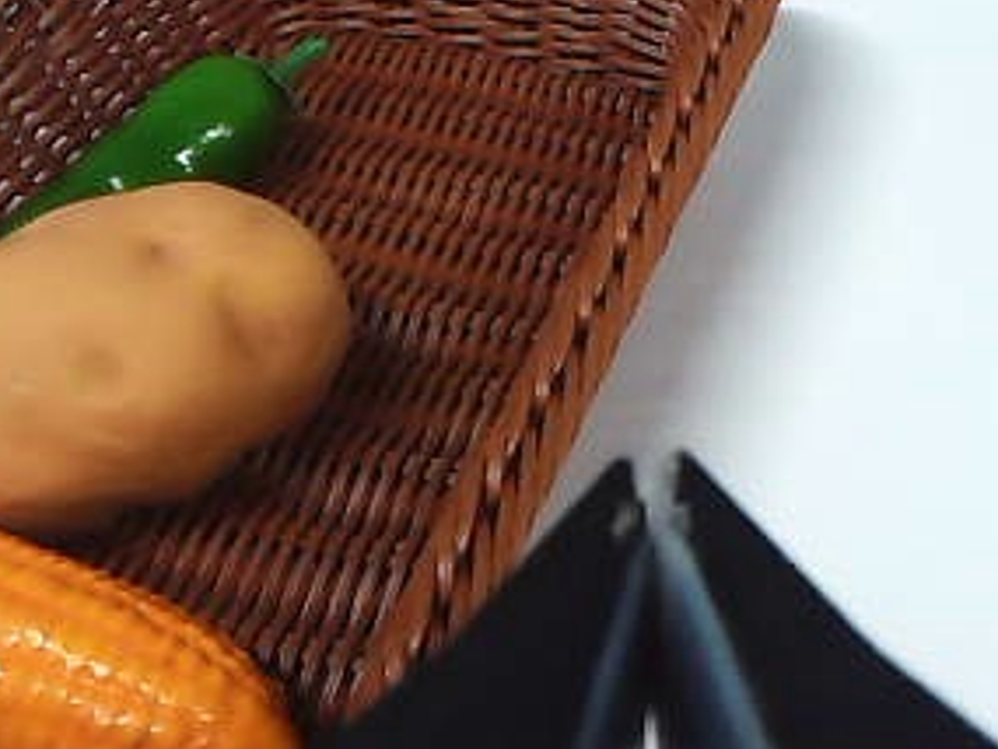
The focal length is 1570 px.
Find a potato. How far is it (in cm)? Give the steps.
Pixel: (103, 358)
Edge pixels: (43, 217), (182, 495)
Size in the image = sqrt((182 - 43)**2 + (495 - 217)**2) = 311 px
Physical size ~ 6.3 cm
Distance from the camera = focal length * physical size / size in the image = 1570 * 6.3 / 311 = 31.8 cm
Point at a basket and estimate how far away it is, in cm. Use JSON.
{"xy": [544, 15], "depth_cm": 43.0}
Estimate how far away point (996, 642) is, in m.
0.319
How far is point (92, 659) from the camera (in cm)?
27.3
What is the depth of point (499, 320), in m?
0.375
